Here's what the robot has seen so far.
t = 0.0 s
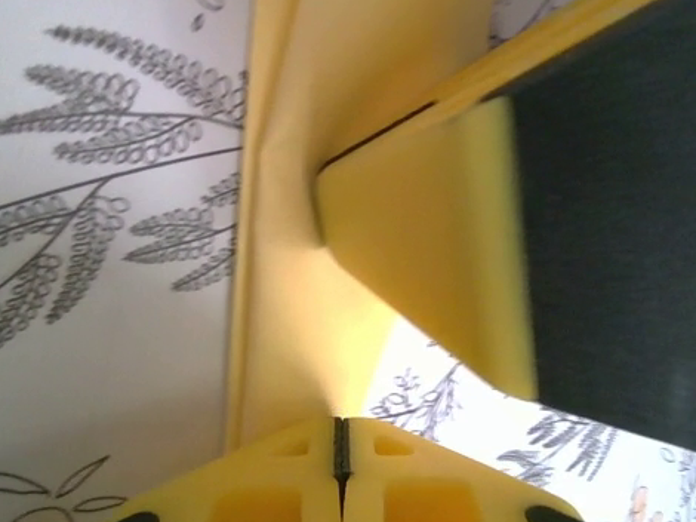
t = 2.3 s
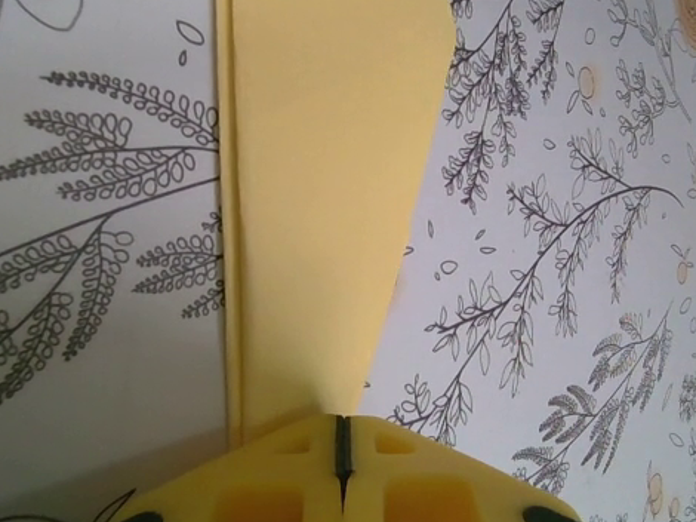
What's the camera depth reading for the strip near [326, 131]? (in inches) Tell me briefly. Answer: Roughly 3.8 in.
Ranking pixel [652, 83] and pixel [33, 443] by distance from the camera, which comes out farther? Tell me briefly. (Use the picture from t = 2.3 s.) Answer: Pixel [652, 83] is further.
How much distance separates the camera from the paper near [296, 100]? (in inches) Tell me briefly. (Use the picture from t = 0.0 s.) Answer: It's roughly 3.5 in from the lens.
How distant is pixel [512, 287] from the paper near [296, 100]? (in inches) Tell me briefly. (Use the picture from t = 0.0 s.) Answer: approx 1.8 in
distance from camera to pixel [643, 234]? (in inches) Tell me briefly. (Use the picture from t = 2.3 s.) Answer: Close to 7.3 in.
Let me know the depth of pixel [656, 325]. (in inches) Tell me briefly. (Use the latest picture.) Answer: 7.6 in.
